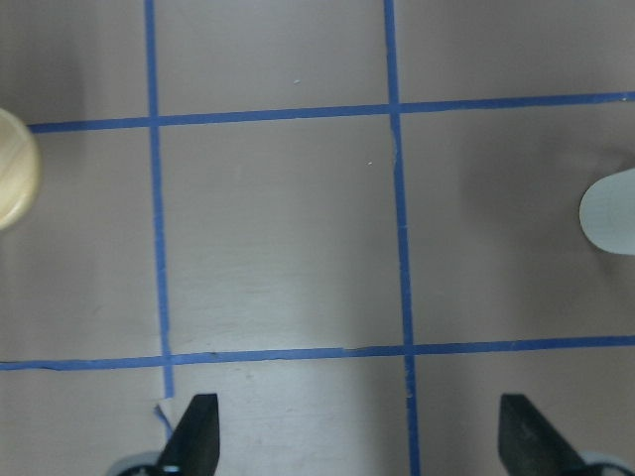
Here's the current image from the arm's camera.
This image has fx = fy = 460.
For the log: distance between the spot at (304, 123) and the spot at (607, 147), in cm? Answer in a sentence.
The actual distance between the spot at (304, 123) and the spot at (607, 147) is close to 29.8 cm.
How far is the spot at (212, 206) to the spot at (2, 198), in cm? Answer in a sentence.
The 3D distance between the spot at (212, 206) and the spot at (2, 198) comes to 20.0 cm.
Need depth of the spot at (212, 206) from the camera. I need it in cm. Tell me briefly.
The camera depth at the spot at (212, 206) is 45.8 cm.
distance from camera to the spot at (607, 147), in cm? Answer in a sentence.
Seen from the camera, the spot at (607, 147) lies at a depth of 44.8 cm.
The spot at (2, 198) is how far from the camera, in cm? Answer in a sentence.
The distance between the lens and the spot at (2, 198) is 44.1 cm.
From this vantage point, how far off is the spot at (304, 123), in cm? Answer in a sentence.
Relative to the camera, the spot at (304, 123) sits at a depth of 45.6 cm.
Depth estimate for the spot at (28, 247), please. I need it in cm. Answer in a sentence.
By my estimate, the spot at (28, 247) is 46.2 cm from the camera.
